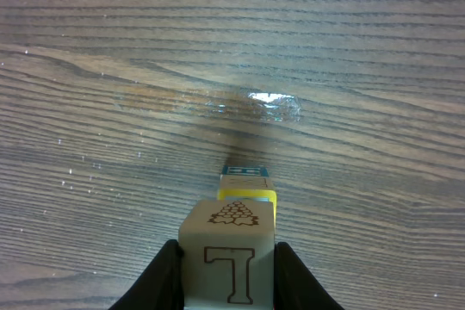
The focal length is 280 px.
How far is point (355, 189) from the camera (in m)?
0.200
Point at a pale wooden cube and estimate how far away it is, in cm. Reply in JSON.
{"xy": [226, 228], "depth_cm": 8.9}
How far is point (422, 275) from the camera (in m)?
0.207
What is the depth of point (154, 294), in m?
0.062
